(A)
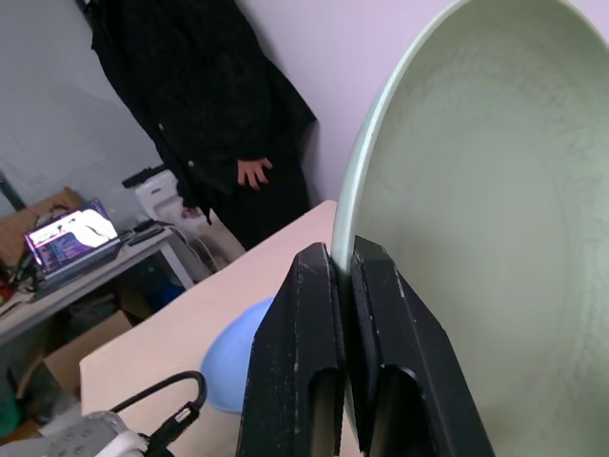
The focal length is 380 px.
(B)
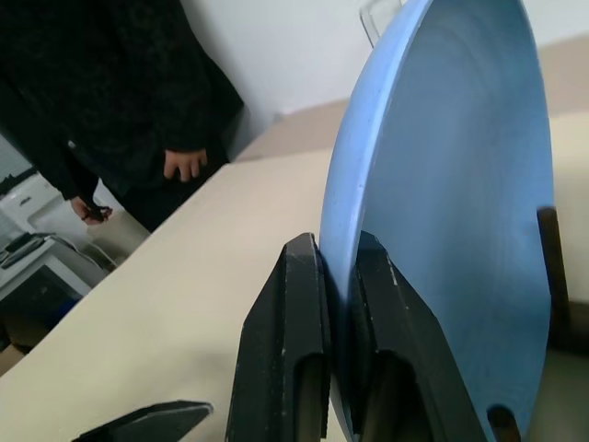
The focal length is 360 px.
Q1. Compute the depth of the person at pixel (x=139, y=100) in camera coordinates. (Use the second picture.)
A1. Around 0.823 meters.

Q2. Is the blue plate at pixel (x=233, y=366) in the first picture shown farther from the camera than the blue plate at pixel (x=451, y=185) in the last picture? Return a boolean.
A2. True

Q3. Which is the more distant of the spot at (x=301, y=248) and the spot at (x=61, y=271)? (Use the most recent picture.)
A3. The spot at (x=61, y=271).

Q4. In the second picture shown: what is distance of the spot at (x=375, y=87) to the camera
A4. Around 0.077 meters.

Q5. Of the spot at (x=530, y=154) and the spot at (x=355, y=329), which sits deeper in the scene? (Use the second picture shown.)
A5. The spot at (x=530, y=154).

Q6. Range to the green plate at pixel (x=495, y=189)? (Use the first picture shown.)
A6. Around 0.144 meters.

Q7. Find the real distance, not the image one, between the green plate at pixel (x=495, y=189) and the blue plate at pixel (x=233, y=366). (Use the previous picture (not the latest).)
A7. Around 0.392 meters.

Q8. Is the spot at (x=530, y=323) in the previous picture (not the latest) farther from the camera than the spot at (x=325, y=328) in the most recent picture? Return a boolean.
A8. True

